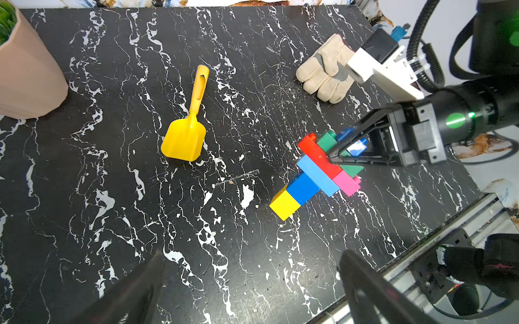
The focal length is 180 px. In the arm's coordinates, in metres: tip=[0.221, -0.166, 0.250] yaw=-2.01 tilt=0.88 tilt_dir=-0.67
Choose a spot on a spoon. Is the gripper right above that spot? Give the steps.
Spoon: pixel (185, 136)
Spot straight below the gripper: (217, 244)
Offset right in the image ~ -0.072 m
Offset up in the image ~ 0.172 m
Image right, in the arm's axes = (cos(yaw), sin(yaw)) = (cos(-2.01), sin(-2.01)) = (-0.425, -0.905)
Image up, in the arm's axes = (-sin(yaw), cos(yaw)) = (0.905, -0.425)
Move = offset right * image right + offset up * image up = -0.072 * (-0.425, -0.905) + 0.172 * (0.905, -0.425) = (0.186, -0.008) m
Goal = tip + move = (0.221, -0.166) + (0.186, -0.008) = (0.407, -0.174) m
Length of the move = sqrt(0.186**2 + (-0.008)**2) = 0.186 m
Lined up (within 0.02 m)? 0.186 >= 0.02, so no
